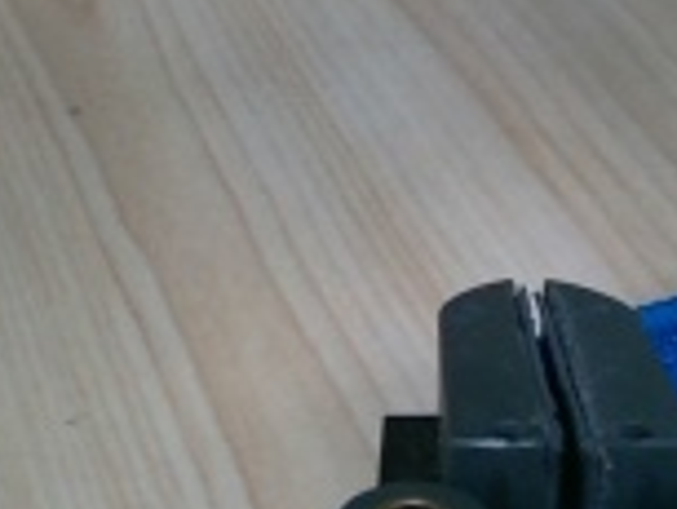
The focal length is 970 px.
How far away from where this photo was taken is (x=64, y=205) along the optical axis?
0.586 ft

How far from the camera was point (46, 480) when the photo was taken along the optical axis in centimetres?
14.9

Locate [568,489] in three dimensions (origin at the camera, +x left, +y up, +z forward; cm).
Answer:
(-2.0, -2.0, 8.0)

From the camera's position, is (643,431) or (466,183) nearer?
(643,431)

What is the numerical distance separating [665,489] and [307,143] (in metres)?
0.117

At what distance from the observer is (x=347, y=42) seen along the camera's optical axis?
7.56 inches

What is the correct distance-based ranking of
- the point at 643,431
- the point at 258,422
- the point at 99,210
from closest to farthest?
the point at 643,431 < the point at 258,422 < the point at 99,210

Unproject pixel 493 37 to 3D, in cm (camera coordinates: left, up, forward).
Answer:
(-3.1, 4.2, 18.7)

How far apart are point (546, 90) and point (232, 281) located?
0.223 feet

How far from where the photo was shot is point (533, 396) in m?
0.082

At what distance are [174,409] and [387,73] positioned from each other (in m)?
0.076

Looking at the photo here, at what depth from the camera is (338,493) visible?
14.0cm

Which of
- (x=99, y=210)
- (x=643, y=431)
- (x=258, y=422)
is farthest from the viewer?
(x=99, y=210)

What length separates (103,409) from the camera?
154 millimetres

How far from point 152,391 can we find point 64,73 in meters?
0.076

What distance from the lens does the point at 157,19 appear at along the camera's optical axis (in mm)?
203

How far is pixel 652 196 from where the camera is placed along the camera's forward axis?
0.161m

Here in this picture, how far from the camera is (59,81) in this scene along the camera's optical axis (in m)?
0.197

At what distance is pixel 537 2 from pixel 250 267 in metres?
0.080

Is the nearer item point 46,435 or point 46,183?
point 46,435

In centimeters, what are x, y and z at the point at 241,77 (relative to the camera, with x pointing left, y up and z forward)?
(1.8, 3.4, 19.1)

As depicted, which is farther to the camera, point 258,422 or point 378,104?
point 378,104

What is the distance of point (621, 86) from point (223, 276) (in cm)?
8.1
